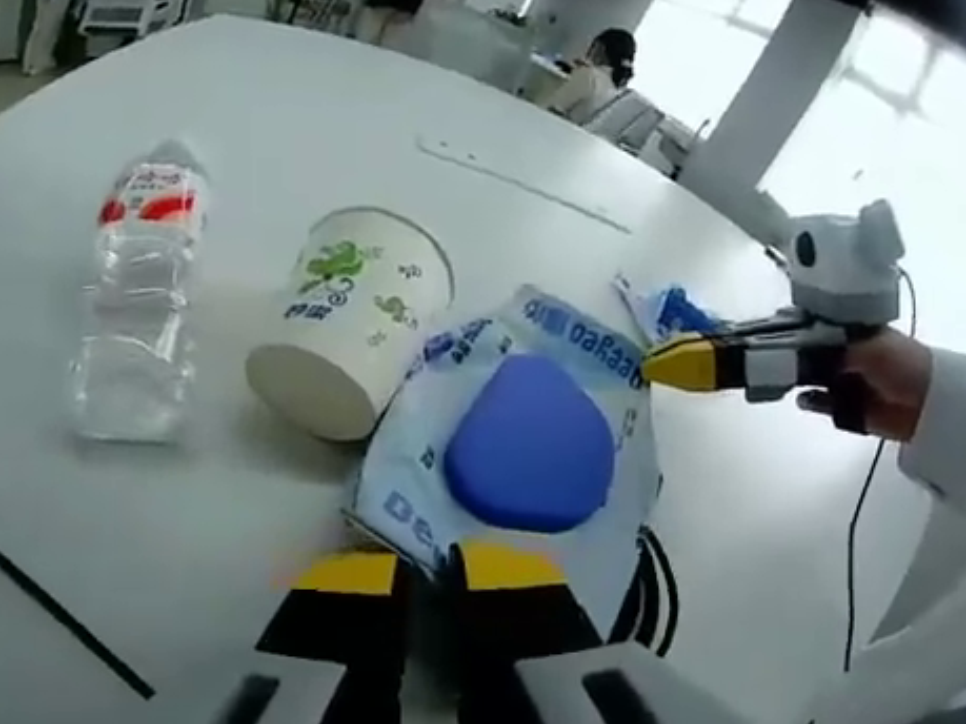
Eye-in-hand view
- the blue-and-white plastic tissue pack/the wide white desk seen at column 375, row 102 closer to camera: The blue-and-white plastic tissue pack.
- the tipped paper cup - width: 5.5 centimeters.
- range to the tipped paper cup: 14.7 centimeters.
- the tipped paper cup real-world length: 9.7 centimeters.
